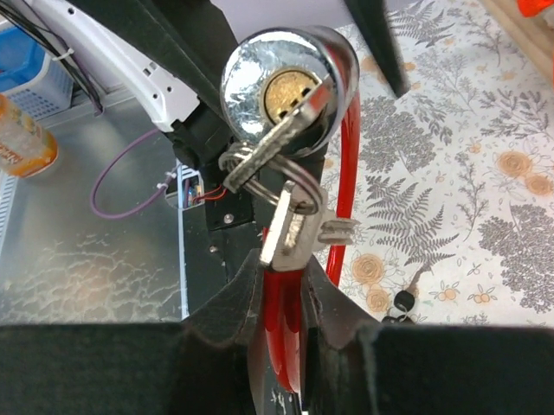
the camera and the key at pixel column 275, row 147 more than 4cm apart? (Y/N)
Y
Point to a cylinder.
column 289, row 86
